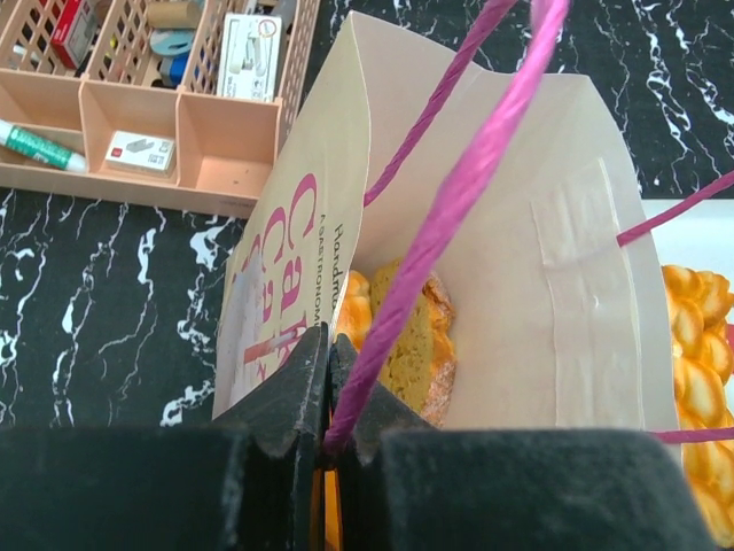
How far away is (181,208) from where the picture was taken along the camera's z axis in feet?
1.45

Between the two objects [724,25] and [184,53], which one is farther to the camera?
[724,25]

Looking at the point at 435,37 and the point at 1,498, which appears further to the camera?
the point at 435,37

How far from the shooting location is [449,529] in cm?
3.1

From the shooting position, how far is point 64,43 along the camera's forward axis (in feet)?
1.48

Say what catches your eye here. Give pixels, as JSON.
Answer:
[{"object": "purple cord handle", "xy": [453, 194]}]

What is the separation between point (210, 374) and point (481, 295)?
9.06 inches

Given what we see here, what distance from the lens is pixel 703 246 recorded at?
1.576 ft

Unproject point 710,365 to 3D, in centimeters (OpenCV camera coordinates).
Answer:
(27.4, 7.2, 40.9)

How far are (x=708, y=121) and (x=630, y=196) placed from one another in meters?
0.41

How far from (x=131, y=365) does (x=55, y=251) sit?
129 mm

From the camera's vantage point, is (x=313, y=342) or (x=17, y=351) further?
(x=17, y=351)

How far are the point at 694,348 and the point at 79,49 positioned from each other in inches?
24.49

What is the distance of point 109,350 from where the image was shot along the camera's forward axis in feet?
1.31

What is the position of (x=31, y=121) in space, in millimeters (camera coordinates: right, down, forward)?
(-307, -141, 432)

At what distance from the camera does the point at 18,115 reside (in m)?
0.42

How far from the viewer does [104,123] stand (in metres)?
0.42

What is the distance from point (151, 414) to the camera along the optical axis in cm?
38.5
